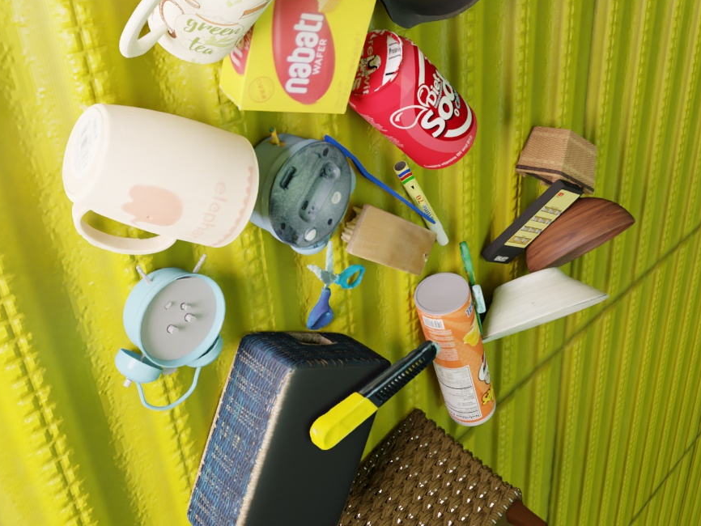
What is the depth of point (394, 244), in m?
0.710
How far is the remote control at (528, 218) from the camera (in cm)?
89.3
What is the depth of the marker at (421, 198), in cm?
77.5
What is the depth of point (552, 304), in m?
0.906
